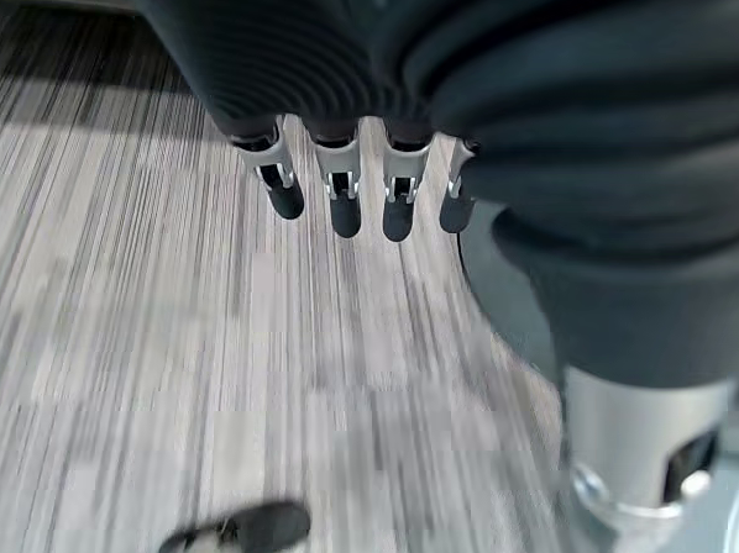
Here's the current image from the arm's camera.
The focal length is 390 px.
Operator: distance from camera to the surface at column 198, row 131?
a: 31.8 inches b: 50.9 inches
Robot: a
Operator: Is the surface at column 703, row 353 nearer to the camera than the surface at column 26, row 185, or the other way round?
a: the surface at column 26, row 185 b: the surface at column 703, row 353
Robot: b
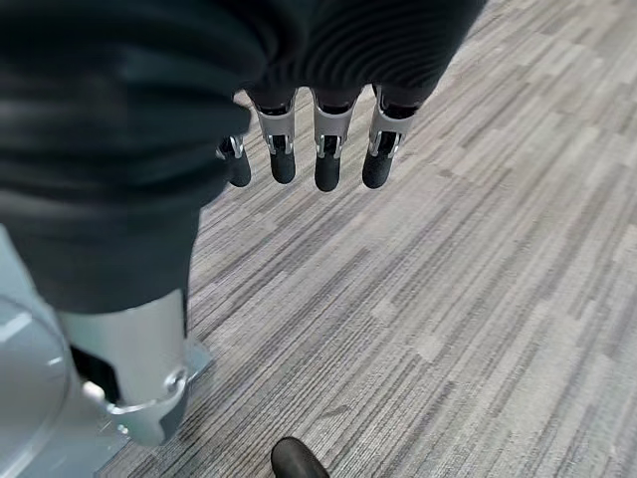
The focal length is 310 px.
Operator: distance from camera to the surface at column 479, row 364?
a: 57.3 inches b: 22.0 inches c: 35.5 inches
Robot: b
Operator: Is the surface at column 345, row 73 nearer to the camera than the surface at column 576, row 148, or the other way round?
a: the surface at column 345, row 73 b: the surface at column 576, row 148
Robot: a
